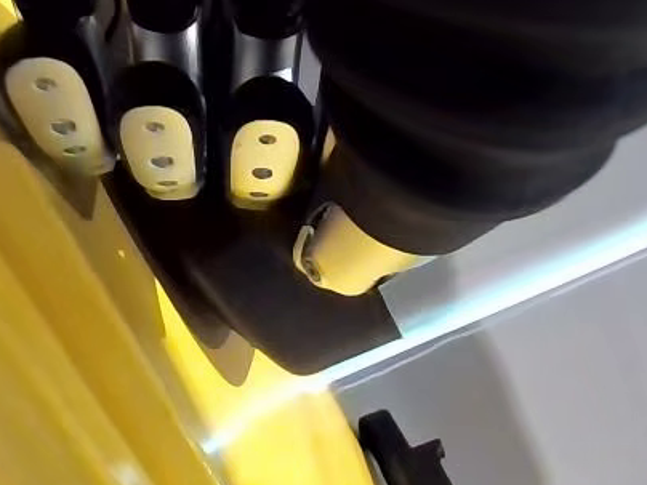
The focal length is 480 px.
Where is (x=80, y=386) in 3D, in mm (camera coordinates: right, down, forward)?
(-45, 26, 87)

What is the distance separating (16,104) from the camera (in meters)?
0.10

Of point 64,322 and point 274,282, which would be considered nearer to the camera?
point 64,322

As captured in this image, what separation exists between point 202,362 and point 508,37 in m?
0.12

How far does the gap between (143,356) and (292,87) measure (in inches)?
2.69

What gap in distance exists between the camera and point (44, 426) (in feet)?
0.26

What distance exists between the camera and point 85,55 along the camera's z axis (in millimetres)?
90

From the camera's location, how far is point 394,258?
9.7cm

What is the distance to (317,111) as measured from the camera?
0.09 meters

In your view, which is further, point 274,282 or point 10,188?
point 274,282

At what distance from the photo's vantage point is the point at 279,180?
103 millimetres

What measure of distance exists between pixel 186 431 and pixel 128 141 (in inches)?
2.73

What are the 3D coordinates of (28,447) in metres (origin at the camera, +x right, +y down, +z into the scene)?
(-0.047, 0.033, 0.076)

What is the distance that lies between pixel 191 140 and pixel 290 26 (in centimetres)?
3.6

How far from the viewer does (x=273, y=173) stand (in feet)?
0.33

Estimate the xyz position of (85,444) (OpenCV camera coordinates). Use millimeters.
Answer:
(-43, 36, 85)

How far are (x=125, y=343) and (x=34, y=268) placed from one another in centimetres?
2.5

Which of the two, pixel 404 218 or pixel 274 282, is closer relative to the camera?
pixel 404 218

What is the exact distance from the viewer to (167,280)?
0.13 metres

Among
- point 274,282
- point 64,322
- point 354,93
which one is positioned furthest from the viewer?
point 274,282

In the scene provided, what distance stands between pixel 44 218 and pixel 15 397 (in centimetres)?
4.1

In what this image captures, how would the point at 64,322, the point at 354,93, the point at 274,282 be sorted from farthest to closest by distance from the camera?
the point at 274,282
the point at 64,322
the point at 354,93

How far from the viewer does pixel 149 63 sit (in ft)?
0.32
